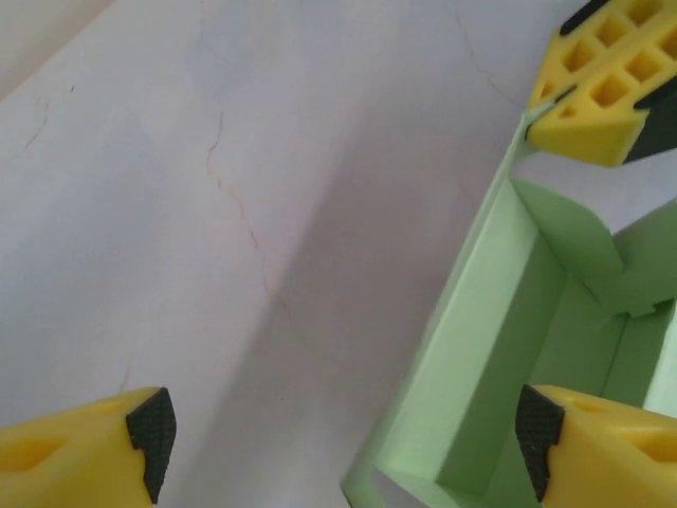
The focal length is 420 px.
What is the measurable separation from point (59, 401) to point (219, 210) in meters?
0.17

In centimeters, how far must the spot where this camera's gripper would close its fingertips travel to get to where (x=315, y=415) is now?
16.9

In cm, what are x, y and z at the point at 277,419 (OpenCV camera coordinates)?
(-3.7, 10.0, 24.9)

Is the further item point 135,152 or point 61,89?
point 61,89

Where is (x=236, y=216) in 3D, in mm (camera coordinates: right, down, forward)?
(-79, -29, 322)

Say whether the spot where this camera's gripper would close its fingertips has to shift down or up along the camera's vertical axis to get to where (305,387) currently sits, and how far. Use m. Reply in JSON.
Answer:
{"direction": "down", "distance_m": 0.048}

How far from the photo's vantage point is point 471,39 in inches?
16.15

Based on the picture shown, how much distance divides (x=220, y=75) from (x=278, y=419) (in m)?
0.32

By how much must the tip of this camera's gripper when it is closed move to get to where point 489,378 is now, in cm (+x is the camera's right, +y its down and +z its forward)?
(7.5, 2.8, 11.6)

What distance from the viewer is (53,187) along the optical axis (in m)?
0.34

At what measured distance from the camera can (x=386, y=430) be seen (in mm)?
161

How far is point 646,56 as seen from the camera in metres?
0.14

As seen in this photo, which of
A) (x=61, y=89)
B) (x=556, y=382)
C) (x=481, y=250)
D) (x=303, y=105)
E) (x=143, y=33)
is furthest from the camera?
(x=143, y=33)

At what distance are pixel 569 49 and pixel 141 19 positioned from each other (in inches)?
18.15

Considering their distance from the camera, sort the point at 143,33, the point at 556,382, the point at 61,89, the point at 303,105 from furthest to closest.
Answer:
the point at 143,33, the point at 61,89, the point at 303,105, the point at 556,382

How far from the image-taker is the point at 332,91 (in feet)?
1.26

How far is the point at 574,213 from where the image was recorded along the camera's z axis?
0.629ft

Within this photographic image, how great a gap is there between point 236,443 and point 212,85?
0.32m

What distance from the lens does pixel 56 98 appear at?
15.62 inches

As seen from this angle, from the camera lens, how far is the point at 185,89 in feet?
1.30

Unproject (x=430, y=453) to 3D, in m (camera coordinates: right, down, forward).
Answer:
(0.040, 0.088, 0.182)

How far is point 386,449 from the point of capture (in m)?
0.16

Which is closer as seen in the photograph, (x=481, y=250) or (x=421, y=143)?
(x=481, y=250)

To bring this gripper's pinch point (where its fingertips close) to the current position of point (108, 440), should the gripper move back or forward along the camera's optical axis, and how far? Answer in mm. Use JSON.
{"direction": "back", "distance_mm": 23}

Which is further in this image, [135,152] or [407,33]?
[407,33]

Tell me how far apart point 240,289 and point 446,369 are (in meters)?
0.16

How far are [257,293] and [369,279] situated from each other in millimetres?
79
